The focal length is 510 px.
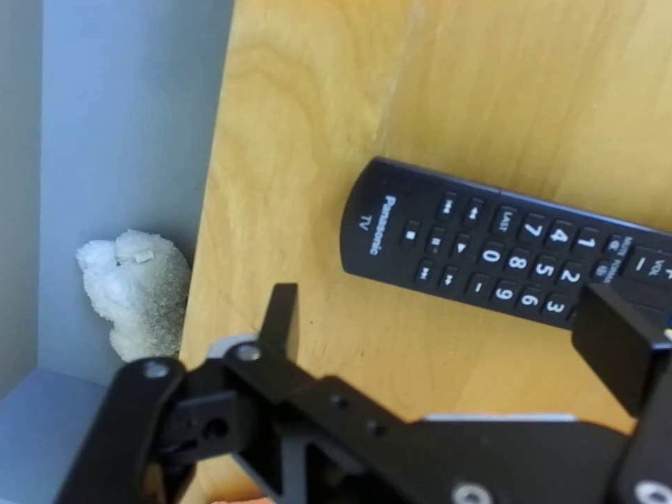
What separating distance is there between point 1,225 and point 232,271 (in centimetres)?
33.4

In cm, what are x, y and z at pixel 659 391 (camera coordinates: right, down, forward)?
(6.0, 2.6, 9.4)

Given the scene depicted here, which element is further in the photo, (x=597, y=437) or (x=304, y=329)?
(x=304, y=329)

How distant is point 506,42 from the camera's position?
0.19 m

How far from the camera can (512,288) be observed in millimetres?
203

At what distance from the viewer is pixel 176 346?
0.50 metres

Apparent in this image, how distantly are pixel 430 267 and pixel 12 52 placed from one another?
15.67 inches

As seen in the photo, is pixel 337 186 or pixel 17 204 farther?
pixel 17 204

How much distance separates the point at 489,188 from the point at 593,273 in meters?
0.05

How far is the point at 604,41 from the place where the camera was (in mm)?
187

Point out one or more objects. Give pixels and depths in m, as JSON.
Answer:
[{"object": "black remote", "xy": [447, 244], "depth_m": 0.199}]

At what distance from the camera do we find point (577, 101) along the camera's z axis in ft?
0.65

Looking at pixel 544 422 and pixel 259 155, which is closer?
pixel 544 422

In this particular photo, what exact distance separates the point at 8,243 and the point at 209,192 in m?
0.36

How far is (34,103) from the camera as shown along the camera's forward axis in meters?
0.46

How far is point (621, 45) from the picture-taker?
187 millimetres

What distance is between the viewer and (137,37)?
43.2cm

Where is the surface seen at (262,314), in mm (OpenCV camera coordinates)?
(-36, 31, 254)
